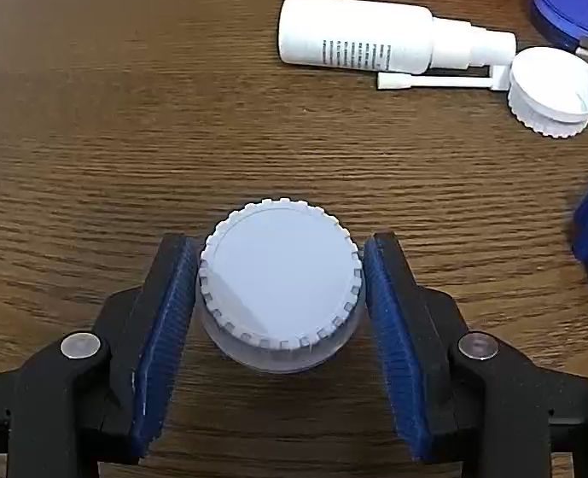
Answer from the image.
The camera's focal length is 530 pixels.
**Question:** Need the farther of the spot at <430, 125> and the spot at <305, 270> from the camera.
**Answer:** the spot at <430, 125>

**Question:** Which one is closer to the lens, the spot at <324, 284> or the spot at <320, 381>, in this image?
**Answer:** the spot at <324, 284>

**Question:** Which has the larger distance to the camera, the spot at <318, 183> or the spot at <449, 404>?
**Answer:** the spot at <318, 183>

**Question:** Find the distance between the spot at <430, 125> and the spot at <320, 381>.
**Answer:** about 105 mm

